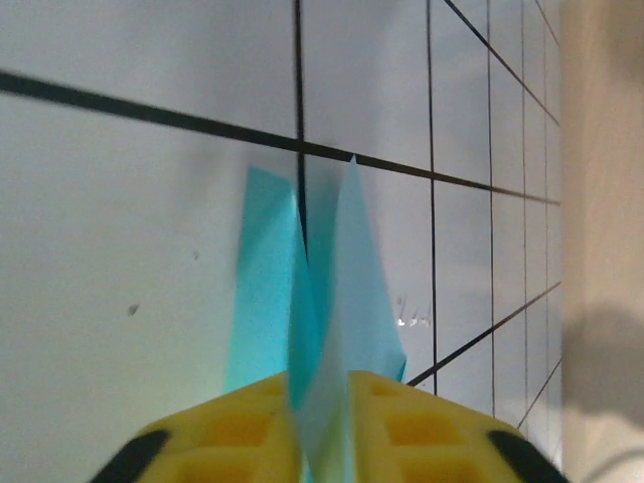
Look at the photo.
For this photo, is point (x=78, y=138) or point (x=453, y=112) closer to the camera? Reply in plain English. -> point (x=78, y=138)
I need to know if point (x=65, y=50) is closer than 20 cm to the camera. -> yep
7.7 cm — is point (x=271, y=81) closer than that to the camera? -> nope
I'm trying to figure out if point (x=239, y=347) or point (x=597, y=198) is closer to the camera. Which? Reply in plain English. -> Point (x=239, y=347), by the look of it.
